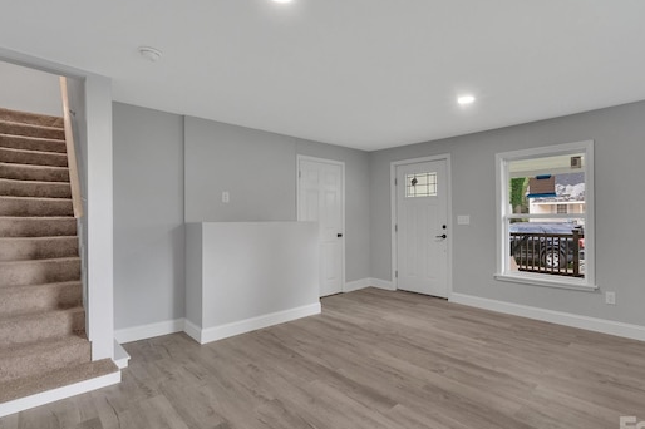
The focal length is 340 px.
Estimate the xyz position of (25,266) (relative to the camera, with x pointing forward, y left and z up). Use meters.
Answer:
(3.14, 2.53, -0.45)

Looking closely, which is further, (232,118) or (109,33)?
(232,118)

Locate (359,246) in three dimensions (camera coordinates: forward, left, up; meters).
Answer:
(5.78, -0.65, -0.55)

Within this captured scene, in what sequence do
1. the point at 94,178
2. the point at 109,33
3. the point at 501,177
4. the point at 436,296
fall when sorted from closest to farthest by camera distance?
the point at 109,33 < the point at 94,178 < the point at 501,177 < the point at 436,296

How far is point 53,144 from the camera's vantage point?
452cm

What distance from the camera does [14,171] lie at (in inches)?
155

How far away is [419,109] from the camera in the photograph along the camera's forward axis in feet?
11.9

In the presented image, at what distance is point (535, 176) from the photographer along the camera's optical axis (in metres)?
4.09

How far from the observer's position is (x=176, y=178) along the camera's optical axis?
387cm

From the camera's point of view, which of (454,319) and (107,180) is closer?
(107,180)

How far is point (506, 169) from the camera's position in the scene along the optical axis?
169 inches

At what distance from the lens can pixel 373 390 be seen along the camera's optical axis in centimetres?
240

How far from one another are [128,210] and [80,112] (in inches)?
37.4

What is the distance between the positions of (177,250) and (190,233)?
24 cm

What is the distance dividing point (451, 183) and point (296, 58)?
3.07 m

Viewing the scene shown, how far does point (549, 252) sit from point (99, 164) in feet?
17.7

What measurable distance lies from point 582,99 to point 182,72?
3627mm

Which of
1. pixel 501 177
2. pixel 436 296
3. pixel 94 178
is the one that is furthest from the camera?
pixel 436 296

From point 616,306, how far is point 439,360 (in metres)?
2.09

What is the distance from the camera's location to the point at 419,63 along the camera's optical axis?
2547mm

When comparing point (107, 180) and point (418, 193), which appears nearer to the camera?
point (107, 180)

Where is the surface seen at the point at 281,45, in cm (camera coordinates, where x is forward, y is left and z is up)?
(234, 26, 112)

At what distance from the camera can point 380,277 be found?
5772 millimetres
